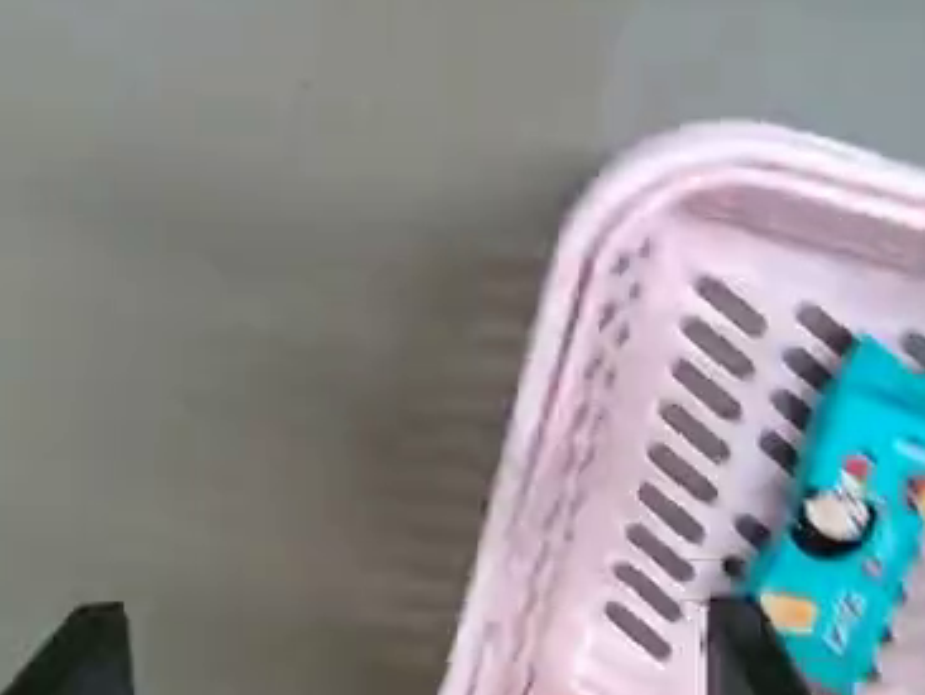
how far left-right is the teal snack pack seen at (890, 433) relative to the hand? right 6.2 inches
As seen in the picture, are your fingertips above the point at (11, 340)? no
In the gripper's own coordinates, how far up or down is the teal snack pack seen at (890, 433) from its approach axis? down 1.2 inches
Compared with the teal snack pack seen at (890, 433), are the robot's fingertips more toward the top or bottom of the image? bottom
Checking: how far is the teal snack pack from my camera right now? 14.1 inches
